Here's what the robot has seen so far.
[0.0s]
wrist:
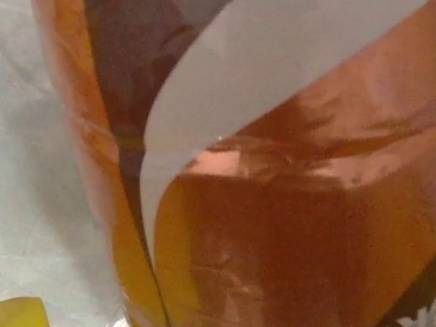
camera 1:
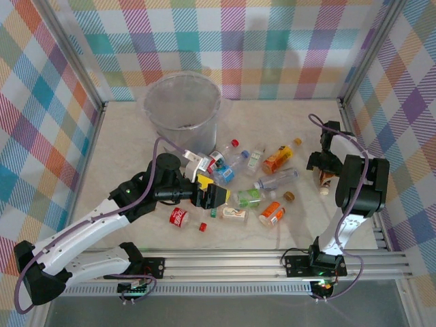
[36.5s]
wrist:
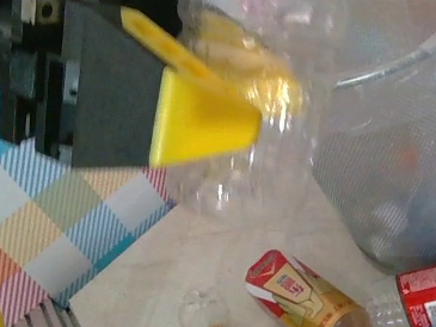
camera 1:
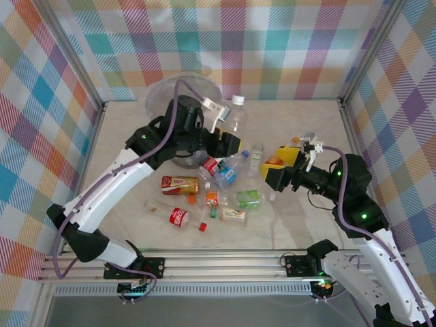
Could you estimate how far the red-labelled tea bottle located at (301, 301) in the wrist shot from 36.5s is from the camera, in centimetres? approximately 47.8 cm
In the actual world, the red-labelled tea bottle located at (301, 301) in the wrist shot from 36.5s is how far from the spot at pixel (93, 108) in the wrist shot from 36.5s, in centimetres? approximately 37.6 cm
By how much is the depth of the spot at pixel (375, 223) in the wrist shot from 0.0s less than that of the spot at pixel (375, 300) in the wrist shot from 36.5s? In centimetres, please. 38.9 cm
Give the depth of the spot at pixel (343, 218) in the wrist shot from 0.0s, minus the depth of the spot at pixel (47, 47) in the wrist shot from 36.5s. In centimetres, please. -12.0 cm
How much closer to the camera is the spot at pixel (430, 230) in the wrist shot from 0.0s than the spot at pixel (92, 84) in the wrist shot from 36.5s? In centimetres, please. 9.5 cm
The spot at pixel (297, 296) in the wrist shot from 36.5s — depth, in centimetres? approximately 48.6 cm
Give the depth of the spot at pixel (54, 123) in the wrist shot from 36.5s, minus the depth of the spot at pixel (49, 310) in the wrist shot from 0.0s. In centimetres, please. 6.2 cm
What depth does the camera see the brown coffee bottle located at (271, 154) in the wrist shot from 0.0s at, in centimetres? approximately 5.9 cm
